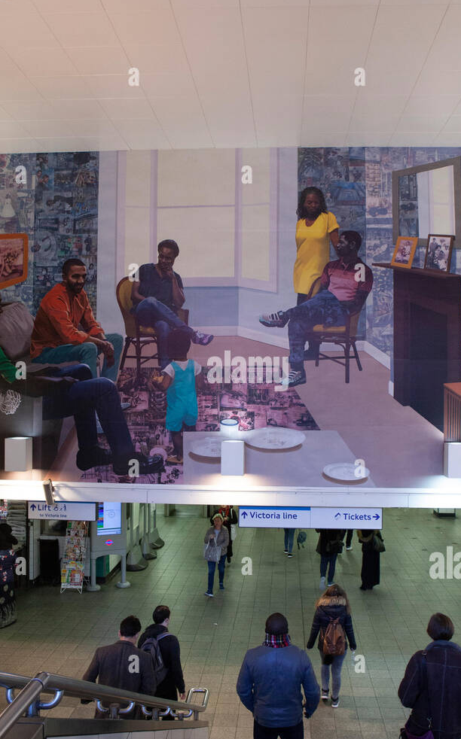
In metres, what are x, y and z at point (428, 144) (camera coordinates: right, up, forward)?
(2.14, 2.42, 7.01)

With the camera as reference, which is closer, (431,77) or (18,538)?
(431,77)

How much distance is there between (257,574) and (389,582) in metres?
2.28

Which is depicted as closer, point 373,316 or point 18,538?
point 373,316

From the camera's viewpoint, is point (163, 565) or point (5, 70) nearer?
point (5, 70)

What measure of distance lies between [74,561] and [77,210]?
5.78 meters

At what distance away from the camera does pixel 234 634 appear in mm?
8488

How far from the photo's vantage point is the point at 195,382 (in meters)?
7.10

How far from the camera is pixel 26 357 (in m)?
7.27

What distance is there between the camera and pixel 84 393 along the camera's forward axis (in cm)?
721

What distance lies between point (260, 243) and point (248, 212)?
1.18ft

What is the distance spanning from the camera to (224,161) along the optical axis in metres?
7.23

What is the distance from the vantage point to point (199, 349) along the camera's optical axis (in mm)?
7118

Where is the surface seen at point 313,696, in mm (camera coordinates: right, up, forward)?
(528, -2077, 3955)

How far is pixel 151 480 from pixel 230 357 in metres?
1.62

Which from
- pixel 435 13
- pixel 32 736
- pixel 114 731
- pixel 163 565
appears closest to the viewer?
pixel 32 736

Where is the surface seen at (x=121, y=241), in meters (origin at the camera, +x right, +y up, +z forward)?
(-1.20, 1.41, 7.25)

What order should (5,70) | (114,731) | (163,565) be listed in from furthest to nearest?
1. (163,565)
2. (5,70)
3. (114,731)

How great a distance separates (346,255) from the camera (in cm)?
698

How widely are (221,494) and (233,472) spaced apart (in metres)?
0.30

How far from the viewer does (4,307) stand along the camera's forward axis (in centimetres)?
731

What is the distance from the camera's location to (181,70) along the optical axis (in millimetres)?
6162

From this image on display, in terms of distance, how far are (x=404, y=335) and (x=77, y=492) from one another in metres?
3.96
